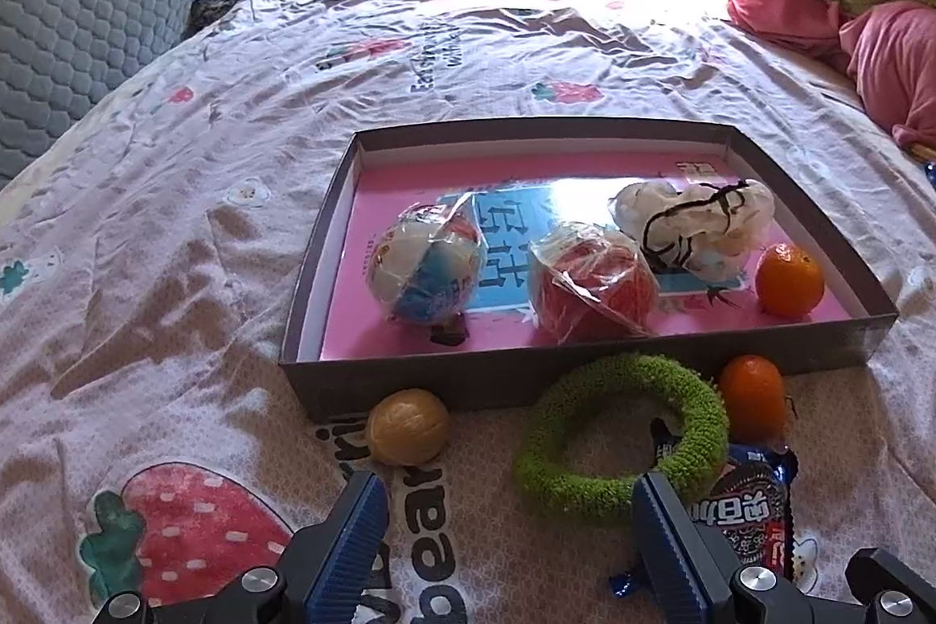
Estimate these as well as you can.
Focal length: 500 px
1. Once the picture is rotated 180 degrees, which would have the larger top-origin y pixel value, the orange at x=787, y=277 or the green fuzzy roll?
The orange.
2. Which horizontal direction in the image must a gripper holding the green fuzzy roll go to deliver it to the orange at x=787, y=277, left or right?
Right.
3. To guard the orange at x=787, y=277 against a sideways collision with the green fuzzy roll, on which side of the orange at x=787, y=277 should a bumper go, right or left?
Left.
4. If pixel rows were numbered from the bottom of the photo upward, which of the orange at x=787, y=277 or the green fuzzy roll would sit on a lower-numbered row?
The green fuzzy roll.
